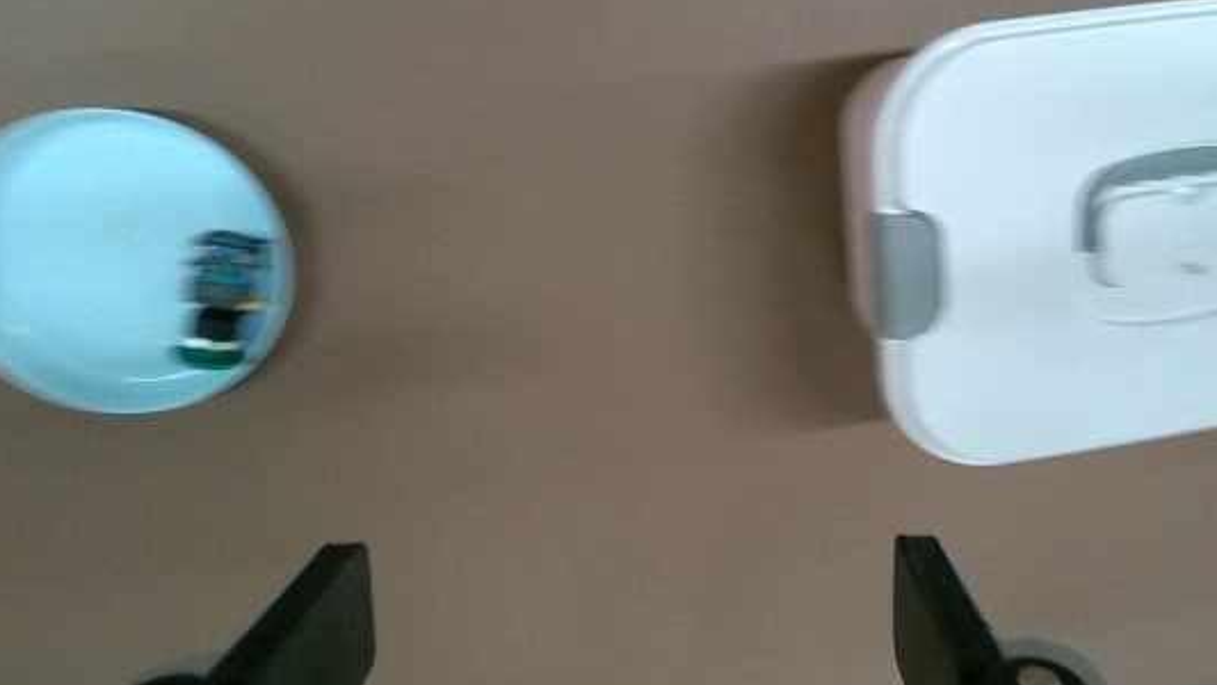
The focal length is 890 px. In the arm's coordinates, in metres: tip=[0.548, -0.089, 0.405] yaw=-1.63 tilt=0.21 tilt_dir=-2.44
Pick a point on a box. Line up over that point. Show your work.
Box: pixel (1145, 222)
Spot straight below the gripper: (584, 168)
Gap right in the picture ≈ 0.284 m
Gap up in the picture ≈ -0.013 m
Picture right, in the arm's axes = (cos(yaw), sin(yaw)) = (cos(-1.63), sin(-1.63)) = (-0.059, -0.998)
Picture up, in the arm's axes = (-sin(yaw), cos(yaw)) = (0.998, -0.059)
Move = gap right · picture right + gap up · picture up = 0.284 · (-0.059, -0.998) + (-0.013) · (0.998, -0.059) = (-0.030, -0.283) m
Goal = tip + move = (0.548, -0.089) + (-0.030, -0.283) = (0.518, -0.372) m
Length of the move = √((-0.030)² + (-0.283)²) = 0.285 m
Lined up before the move (within 0.02 m)? 0.285 ≥ 0.02, so no
